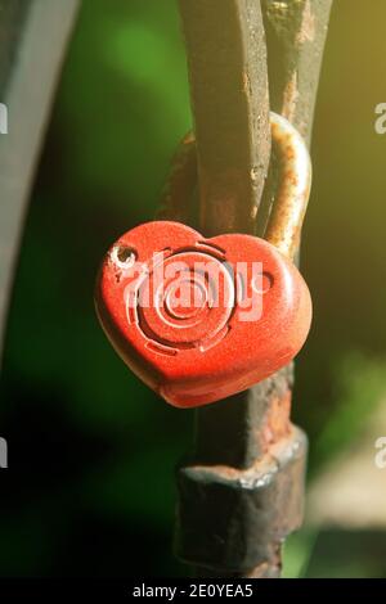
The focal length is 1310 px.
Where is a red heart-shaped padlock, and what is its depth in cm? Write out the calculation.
Pixel: (200, 311)
Edge pixels: (97, 288), (305, 332)
Size in the image = √((305 - 97)² + (332 - 288)²) = 213 px
Real size ≈ 5.5 cm
Depth = focal length × real size / size in the image = 1310 × 5.5 / 213 = 33.8 cm
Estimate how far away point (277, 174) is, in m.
0.369
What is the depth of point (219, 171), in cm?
35.4
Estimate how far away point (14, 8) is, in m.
0.290
